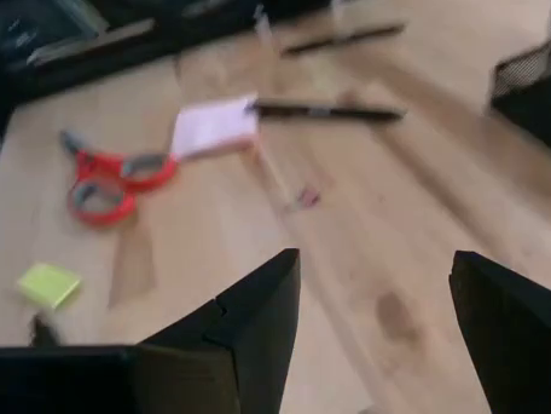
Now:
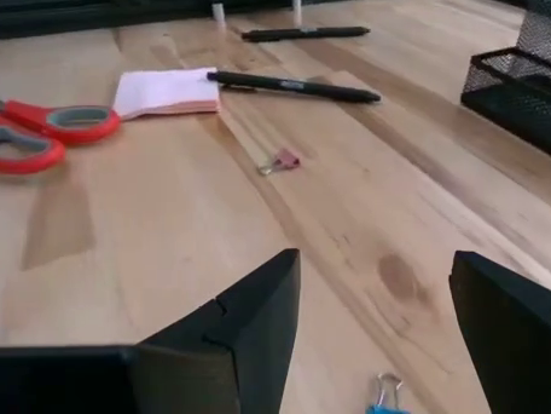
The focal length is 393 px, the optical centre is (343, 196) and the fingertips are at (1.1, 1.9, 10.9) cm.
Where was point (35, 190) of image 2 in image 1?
[115, 237]
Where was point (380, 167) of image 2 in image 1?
[394, 196]
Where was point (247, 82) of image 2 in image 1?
[282, 108]
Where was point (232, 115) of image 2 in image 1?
[268, 146]
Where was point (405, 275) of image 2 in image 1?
[400, 313]
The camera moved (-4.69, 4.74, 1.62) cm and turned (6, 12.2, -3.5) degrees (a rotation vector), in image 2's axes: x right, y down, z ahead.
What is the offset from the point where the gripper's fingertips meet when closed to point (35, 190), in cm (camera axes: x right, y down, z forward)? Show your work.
Match in image 1: (115, 237)
Lens distortion: small
With the camera's turn undone = (115, 237) rotated by (-6, -12.2, 3.5) degrees = (-24, 271)
Parallax in y = 271 − 190 = 81 px
Pixels from centre = 271 − 196 = 75 px
Depth = (focal length × move down − pixels from centre × move ahead) ÷ parallax = (393 × 4.74 − 75 × 1.62) ÷ 81 = (1862.82 − 121.5) ÷ 81 = 1741.32 ÷ 81 = 21.5 cm
Right of the camera ≈ -17.1 cm
Down from the camera ≈ -0.3 cm
From the fingertips = (right, down, depth) − fingertips = (-17.1, -0.3, 21.5) − (1.1, 1.9, 10.9) = (-18.2, -2.2, 10.6) cm
Between the fingers? no
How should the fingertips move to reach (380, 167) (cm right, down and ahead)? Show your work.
Match in image 1: (394, 196)
Lens distortion: small
With the camera's turn undone = (394, 196) rotated by (-6, -12.2, 3.5) degrees = (309, 238)
Parallax in x = 309 − 380 = -71 px
Pixels from centre = 309 − 343 = -34 px
Depth = (focal length × move right − pixels from centre × move ahead) ÷ parallax = (393 × (-4.69) − (-34) × 1.62) ÷ (-71) = (-1843.17 − (-55.08)) ÷ (-71) = -1788.09 ÷ (-71) = 25.2 cm
Right of the camera = (x − centre x) × depth ÷ focal length = (380 − 343) × 25.2 ÷ 393 = 2.4 cm
Down from the camera = (y − centre y) × depth ÷ focal length = (167 − 196) × 25.2 ÷ 393 = -1.9 cm
From the fingertips = (right, down, depth) − fingertips = (2.4, -1.9, 25.2) − (1.1, 1.9, 10.9) = (1.3, -3.8, 14.3) cm
Between the fingers? no
